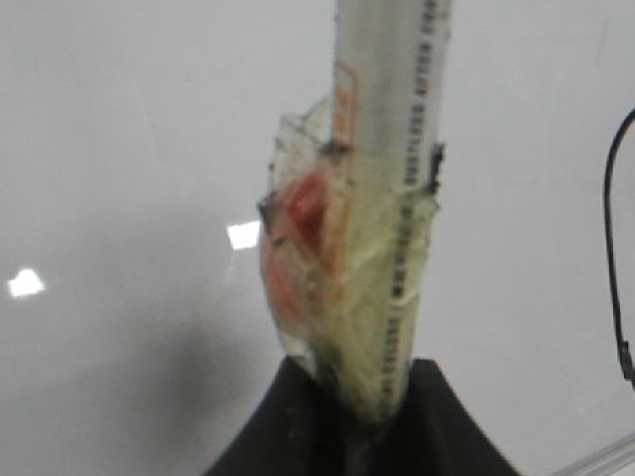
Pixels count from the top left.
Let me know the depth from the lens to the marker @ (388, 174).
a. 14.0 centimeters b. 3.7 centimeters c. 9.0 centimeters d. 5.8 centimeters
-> c. 9.0 centimeters
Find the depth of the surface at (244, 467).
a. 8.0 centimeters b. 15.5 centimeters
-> a. 8.0 centimeters
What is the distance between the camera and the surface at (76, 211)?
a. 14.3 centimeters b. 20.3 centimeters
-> a. 14.3 centimeters
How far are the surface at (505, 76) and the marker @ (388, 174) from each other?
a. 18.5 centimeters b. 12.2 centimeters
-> b. 12.2 centimeters
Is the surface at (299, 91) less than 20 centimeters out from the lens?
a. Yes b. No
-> a. Yes
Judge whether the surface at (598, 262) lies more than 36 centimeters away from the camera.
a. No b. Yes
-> a. No
